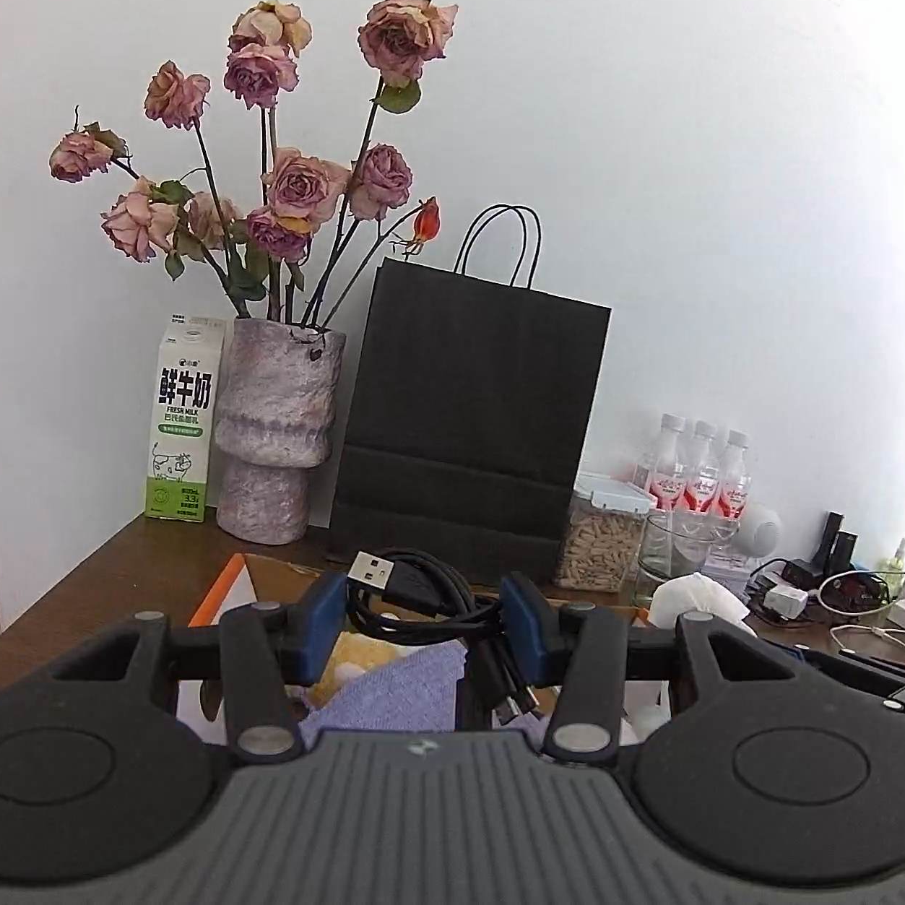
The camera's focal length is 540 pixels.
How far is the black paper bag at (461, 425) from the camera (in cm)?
57.7
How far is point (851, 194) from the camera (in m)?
0.64
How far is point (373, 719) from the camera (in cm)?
25.6
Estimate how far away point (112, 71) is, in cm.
53.9
